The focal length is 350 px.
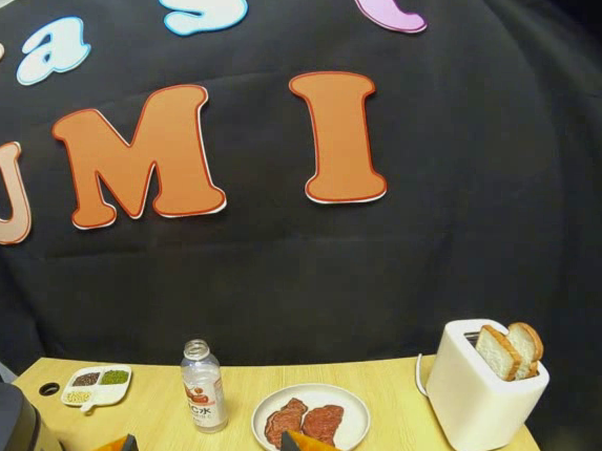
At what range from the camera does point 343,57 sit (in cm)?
60.4

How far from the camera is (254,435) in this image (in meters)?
0.443

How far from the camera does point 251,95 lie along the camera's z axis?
1.989 ft

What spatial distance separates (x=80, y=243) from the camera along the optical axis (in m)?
0.633

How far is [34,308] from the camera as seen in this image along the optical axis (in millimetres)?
655

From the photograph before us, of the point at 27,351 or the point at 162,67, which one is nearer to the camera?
the point at 162,67

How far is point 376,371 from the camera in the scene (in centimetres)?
62.8

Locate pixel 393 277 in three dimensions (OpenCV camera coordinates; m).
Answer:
(0.199, 0.114, 0.688)

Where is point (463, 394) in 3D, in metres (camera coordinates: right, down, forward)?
(0.261, 0.251, 0.396)

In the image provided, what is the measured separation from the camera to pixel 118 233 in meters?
0.637

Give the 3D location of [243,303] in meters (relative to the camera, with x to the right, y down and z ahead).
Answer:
(-0.120, 0.187, 0.682)

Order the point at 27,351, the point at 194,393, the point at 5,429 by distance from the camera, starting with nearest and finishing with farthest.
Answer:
the point at 5,429 → the point at 194,393 → the point at 27,351

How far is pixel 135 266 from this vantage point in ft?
2.144

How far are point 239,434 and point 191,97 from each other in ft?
2.314

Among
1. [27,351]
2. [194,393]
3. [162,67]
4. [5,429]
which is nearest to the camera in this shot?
[5,429]

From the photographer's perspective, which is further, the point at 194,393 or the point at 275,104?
the point at 275,104

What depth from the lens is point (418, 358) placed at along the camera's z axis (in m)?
0.652

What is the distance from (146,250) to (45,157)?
35.0 centimetres

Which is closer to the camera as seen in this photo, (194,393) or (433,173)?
(194,393)

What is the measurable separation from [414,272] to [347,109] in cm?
39.0

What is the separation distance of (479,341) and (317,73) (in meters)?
0.590

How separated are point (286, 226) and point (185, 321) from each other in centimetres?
33.0

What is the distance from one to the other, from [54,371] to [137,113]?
2.476 ft
